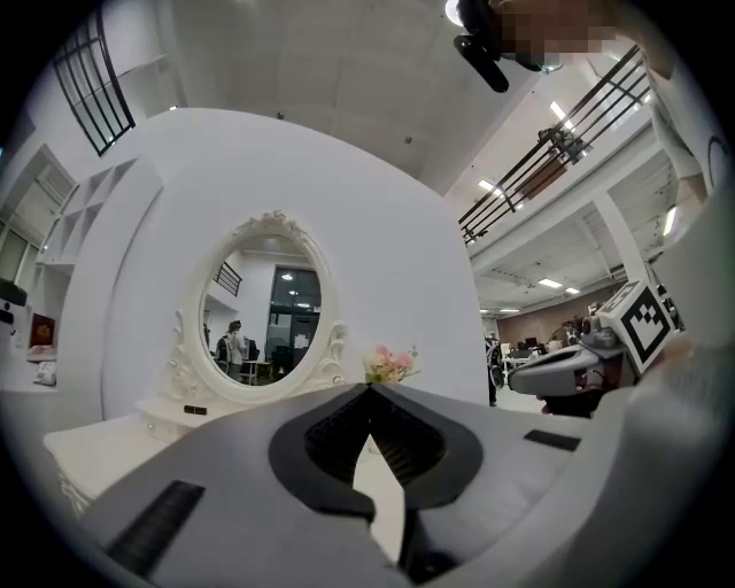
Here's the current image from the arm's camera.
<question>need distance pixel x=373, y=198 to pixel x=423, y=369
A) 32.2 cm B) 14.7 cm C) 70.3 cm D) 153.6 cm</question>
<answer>C</answer>
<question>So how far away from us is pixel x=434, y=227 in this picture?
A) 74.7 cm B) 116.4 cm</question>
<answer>A</answer>
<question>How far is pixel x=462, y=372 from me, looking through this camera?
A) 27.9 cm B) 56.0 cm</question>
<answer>B</answer>
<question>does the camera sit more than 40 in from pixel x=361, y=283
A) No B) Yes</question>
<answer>A</answer>
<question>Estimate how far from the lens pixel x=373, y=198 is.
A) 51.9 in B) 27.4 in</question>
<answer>B</answer>
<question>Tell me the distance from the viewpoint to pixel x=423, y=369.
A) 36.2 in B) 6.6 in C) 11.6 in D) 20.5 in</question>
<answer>D</answer>
